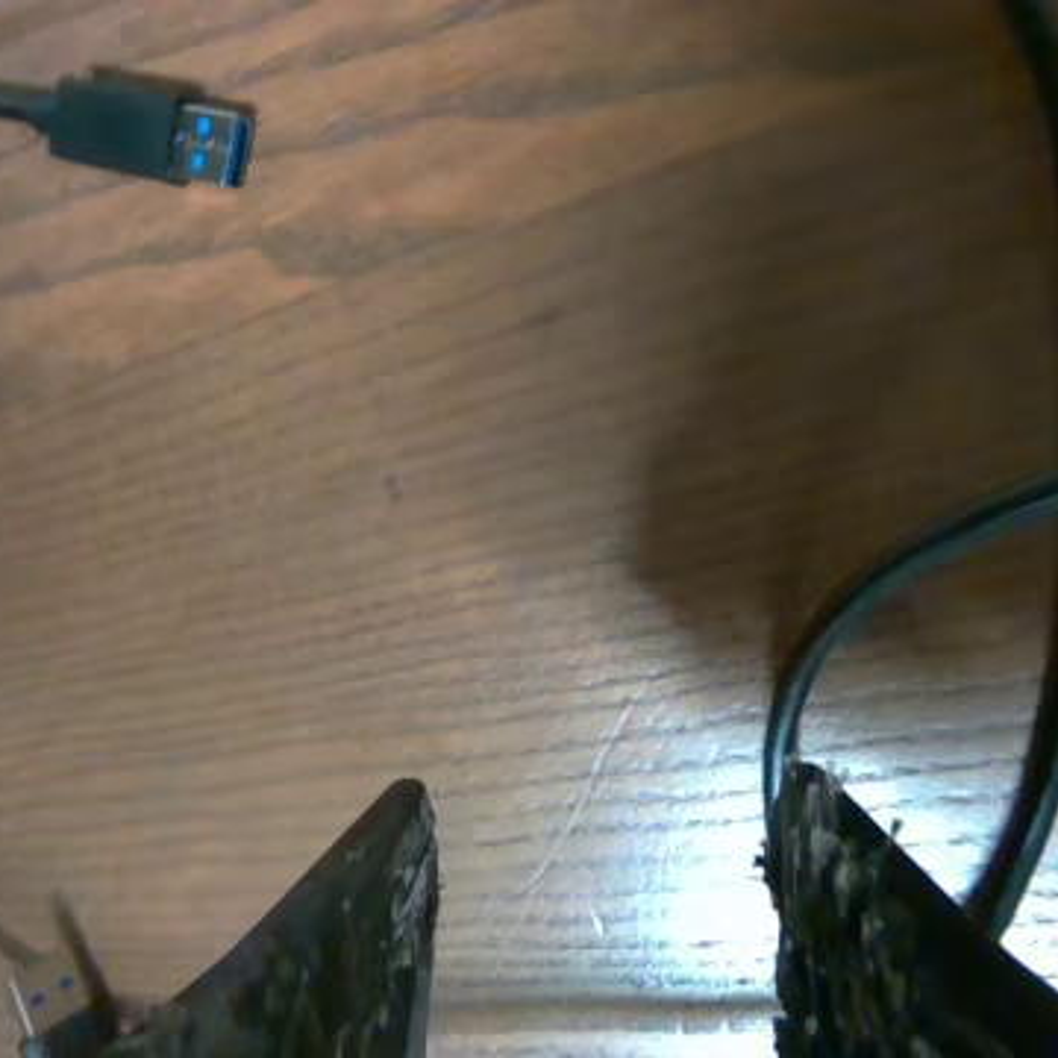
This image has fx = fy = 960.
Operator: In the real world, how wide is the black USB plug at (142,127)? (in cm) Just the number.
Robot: 1.6
